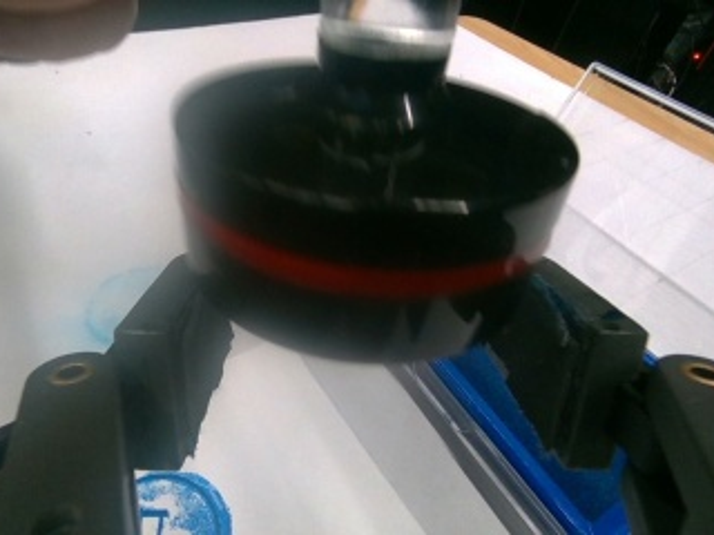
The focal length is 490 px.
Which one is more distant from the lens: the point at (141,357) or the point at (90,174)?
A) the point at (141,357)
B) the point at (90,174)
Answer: B) the point at (90,174)
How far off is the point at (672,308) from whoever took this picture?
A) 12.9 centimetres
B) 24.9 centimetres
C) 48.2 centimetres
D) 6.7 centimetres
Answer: B) 24.9 centimetres
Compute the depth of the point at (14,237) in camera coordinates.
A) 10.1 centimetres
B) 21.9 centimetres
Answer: B) 21.9 centimetres
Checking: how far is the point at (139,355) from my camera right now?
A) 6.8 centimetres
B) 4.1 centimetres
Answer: A) 6.8 centimetres
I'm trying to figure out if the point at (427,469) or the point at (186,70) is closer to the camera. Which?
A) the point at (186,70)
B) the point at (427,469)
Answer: B) the point at (427,469)
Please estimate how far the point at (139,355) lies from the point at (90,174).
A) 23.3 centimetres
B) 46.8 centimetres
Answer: A) 23.3 centimetres
